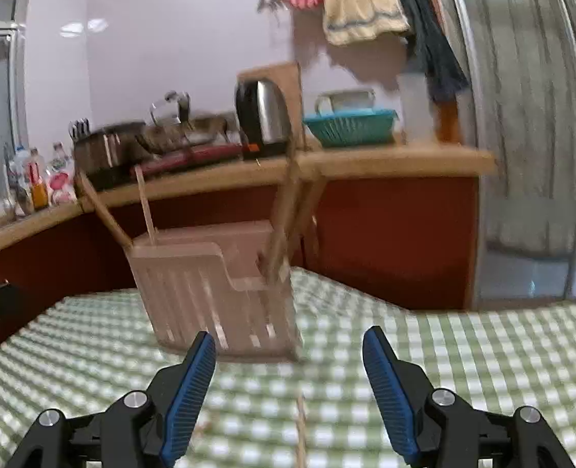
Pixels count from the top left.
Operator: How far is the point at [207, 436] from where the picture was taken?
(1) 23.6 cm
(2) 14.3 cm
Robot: 1
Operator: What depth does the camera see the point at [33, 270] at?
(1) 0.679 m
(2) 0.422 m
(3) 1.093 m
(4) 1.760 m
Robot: 1
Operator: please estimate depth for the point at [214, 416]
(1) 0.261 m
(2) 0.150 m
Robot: 1
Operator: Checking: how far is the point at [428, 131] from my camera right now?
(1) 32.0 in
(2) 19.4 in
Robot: 1
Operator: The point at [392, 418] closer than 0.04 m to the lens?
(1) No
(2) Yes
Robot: 1
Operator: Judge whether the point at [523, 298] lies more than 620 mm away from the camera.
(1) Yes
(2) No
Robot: 1
